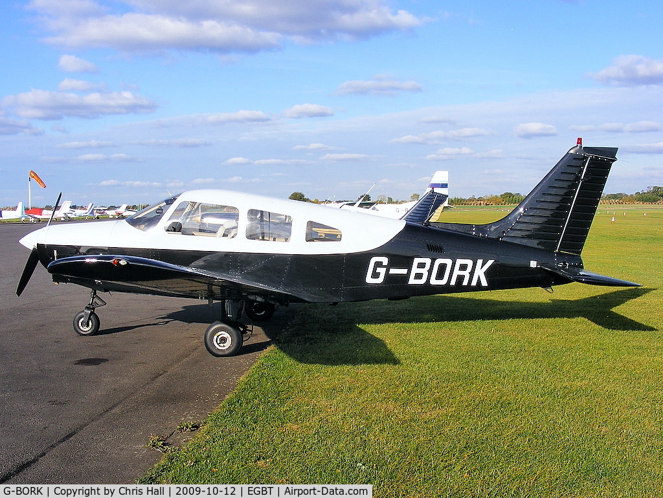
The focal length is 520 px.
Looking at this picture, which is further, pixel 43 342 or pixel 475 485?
pixel 43 342

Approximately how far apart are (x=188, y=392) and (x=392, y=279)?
10.7ft

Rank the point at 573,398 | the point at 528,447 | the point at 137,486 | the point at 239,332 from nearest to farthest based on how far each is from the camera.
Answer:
1. the point at 137,486
2. the point at 528,447
3. the point at 573,398
4. the point at 239,332

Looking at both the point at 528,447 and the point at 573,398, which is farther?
the point at 573,398

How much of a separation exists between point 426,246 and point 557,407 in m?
3.02

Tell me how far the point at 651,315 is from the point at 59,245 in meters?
9.95

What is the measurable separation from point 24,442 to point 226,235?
11.8ft

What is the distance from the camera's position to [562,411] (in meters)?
5.02

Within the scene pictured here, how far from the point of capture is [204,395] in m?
5.50

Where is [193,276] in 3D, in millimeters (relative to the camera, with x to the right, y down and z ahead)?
(-1696, 338, 6332)

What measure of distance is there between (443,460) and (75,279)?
215 inches

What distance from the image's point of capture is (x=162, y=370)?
249 inches

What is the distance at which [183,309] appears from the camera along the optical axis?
9.99 metres

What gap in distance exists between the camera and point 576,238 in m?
7.94

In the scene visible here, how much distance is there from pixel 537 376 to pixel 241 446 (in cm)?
364

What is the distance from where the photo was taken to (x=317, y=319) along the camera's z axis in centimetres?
909

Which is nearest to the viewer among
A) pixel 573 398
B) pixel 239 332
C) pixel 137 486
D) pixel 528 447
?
pixel 137 486

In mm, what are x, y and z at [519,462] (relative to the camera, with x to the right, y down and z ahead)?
(1462, 1664, 4012)

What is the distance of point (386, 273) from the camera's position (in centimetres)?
741

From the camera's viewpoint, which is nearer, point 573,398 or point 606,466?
point 606,466

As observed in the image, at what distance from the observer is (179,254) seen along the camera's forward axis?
7.21m

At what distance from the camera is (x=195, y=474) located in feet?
12.4

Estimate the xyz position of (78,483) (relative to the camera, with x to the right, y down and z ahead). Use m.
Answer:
(-1.81, 1.68, 3.68)
